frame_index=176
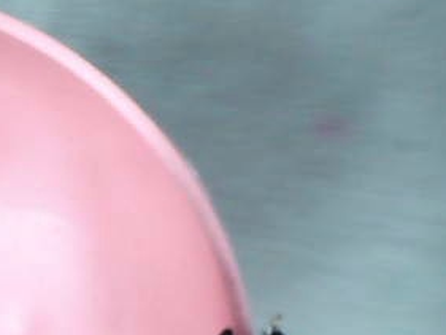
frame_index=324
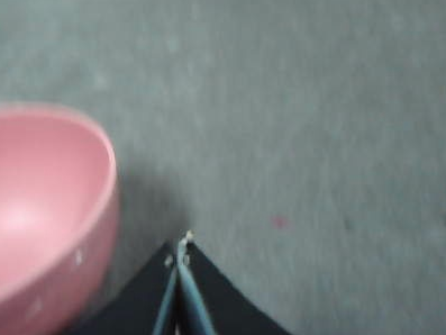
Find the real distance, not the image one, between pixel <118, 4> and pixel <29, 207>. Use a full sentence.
Taking depth into account, pixel <118, 4> and pixel <29, 207> are 15.8 inches apart.
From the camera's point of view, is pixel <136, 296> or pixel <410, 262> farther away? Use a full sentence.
Between pixel <136, 296> and pixel <410, 262>, the one that lies farther from the camera is pixel <410, 262>.
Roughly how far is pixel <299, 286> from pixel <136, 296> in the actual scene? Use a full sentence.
The segment joining pixel <299, 286> and pixel <136, 296> has a length of 7.0 inches.
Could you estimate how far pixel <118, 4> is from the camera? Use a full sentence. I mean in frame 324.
Pixel <118, 4> appears at a camera distance of 24.0 inches.
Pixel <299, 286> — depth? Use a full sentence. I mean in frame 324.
Pixel <299, 286> appears at a camera distance of 10.4 inches.
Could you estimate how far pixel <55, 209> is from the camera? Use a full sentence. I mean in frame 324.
Measured from the camera, pixel <55, 209> is 10.7 inches away.
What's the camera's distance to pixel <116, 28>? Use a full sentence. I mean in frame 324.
The depth of pixel <116, 28> is 21.8 inches.
